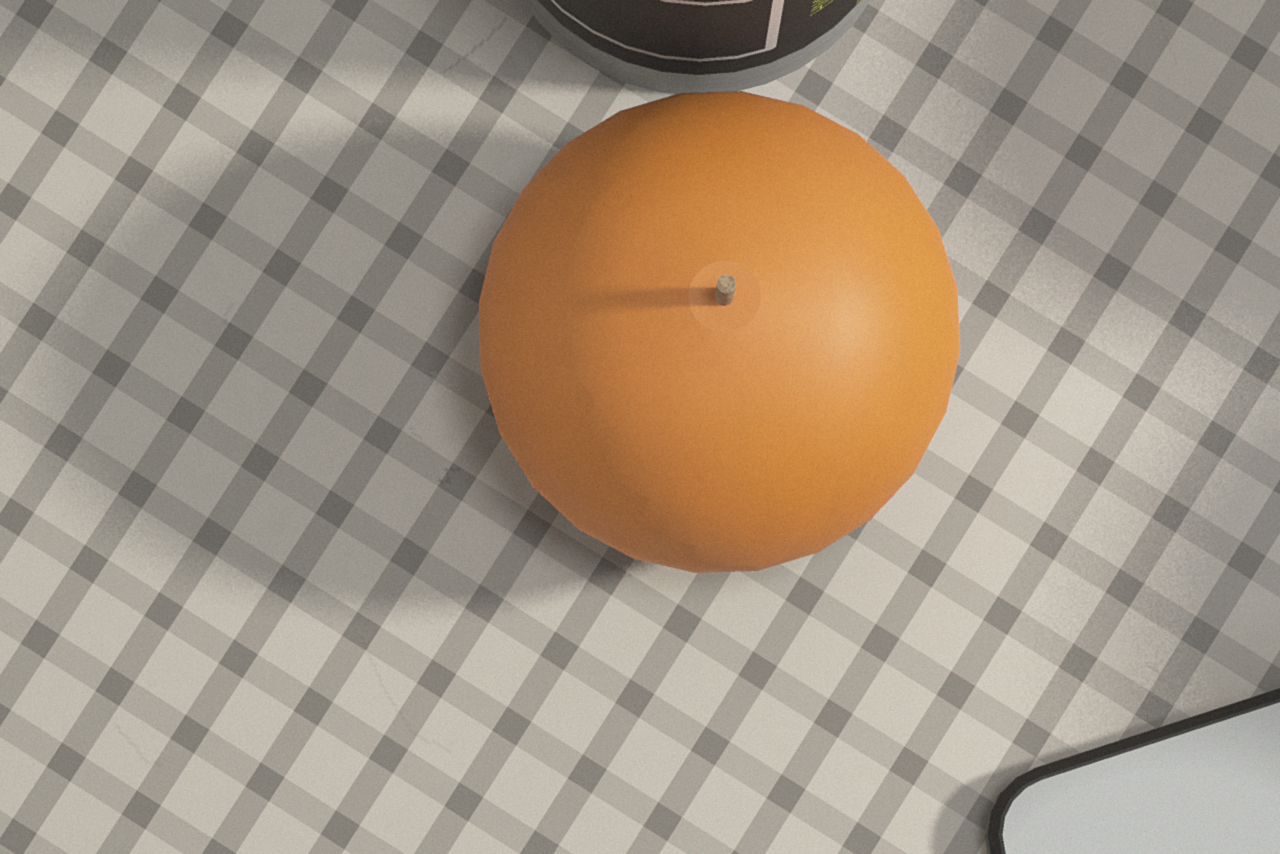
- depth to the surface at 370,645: 680 mm
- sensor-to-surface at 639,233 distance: 628 mm
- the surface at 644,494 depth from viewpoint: 633 mm
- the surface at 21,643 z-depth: 680 mm
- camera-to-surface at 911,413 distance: 638 mm
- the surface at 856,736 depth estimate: 679 mm
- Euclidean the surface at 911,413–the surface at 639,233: 45 mm
